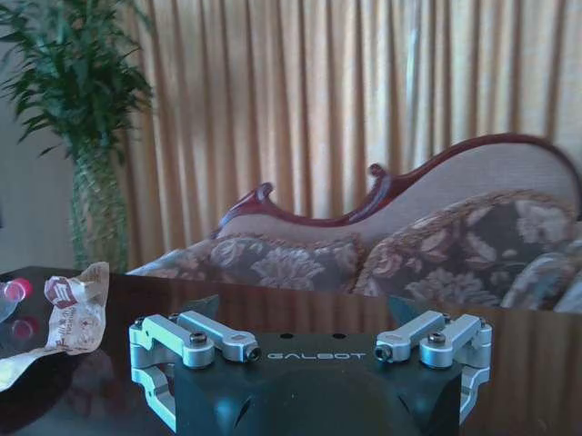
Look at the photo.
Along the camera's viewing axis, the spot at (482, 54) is 192 centimetres out.
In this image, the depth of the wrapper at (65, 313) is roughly 43 centimetres.
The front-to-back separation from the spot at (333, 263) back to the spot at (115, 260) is 62 centimetres.
